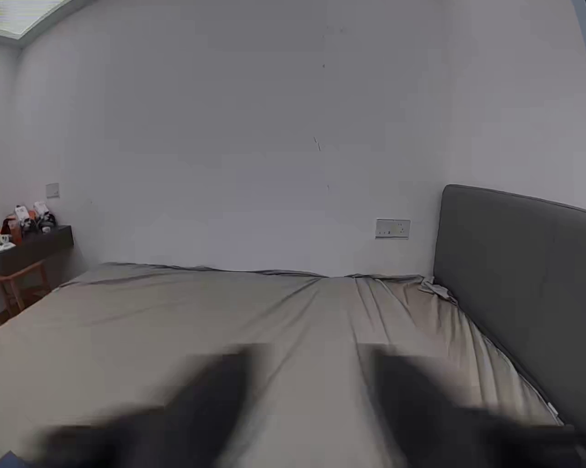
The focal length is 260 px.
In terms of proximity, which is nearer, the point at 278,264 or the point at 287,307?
the point at 287,307

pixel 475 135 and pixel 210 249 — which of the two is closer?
pixel 475 135

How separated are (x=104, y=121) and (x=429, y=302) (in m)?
1.971

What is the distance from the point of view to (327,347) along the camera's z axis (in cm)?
75.8

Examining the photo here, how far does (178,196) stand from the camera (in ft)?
4.195

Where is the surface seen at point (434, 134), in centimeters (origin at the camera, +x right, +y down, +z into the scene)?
(70.0, -50.9, 112.0)

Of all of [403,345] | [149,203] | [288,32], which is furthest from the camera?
[149,203]

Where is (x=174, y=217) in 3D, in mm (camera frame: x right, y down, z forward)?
(-637, -89, 1308)

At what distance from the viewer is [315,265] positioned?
1327 mm

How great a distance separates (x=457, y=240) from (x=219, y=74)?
54.37 inches

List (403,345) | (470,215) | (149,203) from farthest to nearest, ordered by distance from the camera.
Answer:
(149,203) > (470,215) > (403,345)

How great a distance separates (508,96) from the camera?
25.66 inches

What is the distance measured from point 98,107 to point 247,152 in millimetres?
1023

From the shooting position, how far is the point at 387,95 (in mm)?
1096

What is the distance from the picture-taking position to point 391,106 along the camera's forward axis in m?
1.108

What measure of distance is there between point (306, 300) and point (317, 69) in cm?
107.4

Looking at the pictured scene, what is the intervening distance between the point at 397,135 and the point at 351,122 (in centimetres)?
23.1

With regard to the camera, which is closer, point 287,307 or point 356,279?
point 287,307

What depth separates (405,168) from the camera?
1.177 m

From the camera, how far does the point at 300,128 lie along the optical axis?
1166mm

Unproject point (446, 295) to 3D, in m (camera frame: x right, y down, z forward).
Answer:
(0.691, 0.278, 1.023)

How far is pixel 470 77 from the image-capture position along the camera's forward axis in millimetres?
876

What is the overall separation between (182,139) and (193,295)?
771mm
